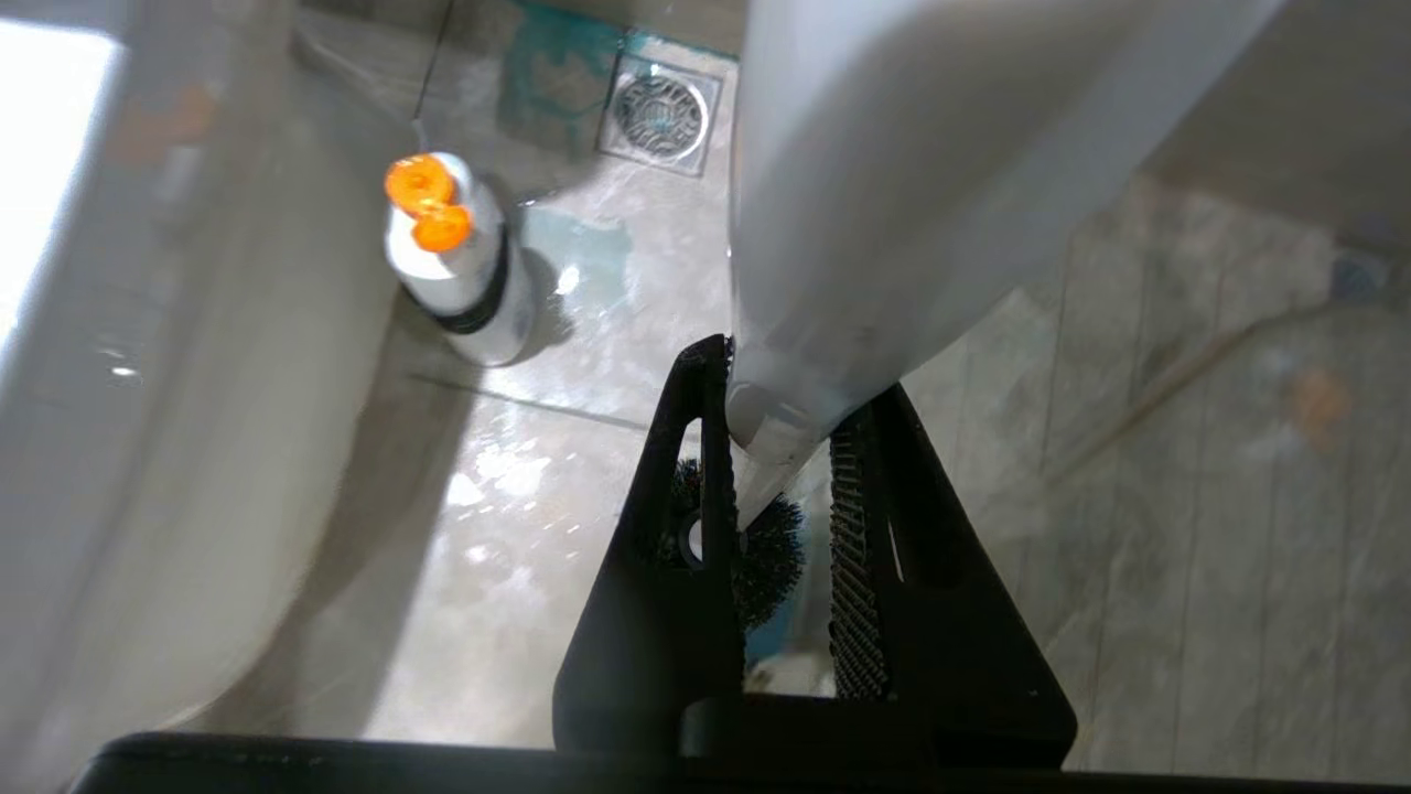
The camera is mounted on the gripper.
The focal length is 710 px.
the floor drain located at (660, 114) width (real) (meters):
0.10
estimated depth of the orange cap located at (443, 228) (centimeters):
35
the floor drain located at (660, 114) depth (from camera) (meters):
0.66
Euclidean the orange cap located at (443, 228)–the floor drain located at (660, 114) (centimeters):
37
